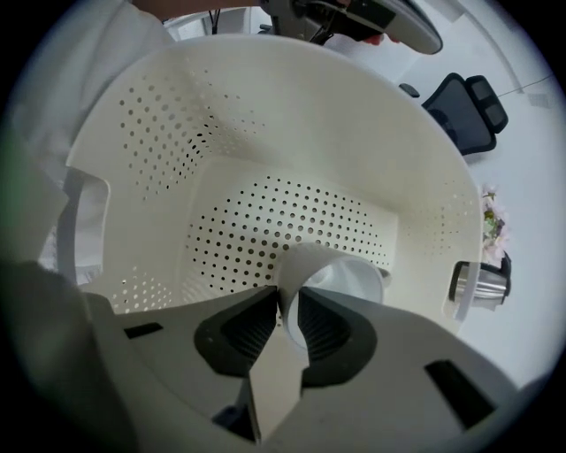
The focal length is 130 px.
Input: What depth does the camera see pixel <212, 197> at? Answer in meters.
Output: The depth is 0.184 m.
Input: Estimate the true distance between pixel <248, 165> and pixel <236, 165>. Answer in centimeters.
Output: Estimated: 1.9 cm.
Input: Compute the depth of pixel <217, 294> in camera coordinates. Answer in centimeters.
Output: About 17.8 cm.
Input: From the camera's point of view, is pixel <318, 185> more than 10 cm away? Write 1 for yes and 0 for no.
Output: 1
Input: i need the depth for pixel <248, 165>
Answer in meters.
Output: I'd say 0.191 m.
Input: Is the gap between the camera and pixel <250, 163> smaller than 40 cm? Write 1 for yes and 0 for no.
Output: 1
